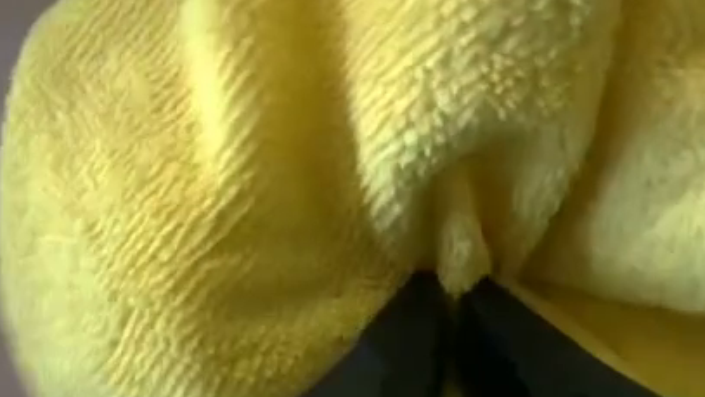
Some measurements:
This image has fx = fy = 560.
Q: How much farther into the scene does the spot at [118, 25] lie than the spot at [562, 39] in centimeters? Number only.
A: 2.0
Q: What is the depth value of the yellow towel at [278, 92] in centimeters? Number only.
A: 9.6
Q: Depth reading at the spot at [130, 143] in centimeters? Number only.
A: 10.3
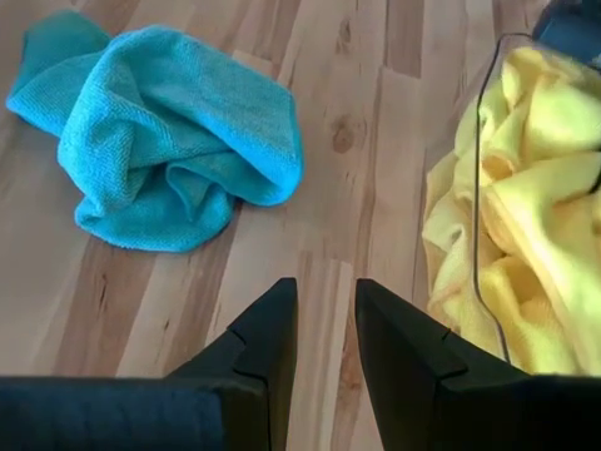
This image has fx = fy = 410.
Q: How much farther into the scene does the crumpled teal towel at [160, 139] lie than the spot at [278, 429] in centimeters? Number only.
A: 17.7
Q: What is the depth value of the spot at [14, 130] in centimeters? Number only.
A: 26.9
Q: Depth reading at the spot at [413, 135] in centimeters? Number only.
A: 36.2
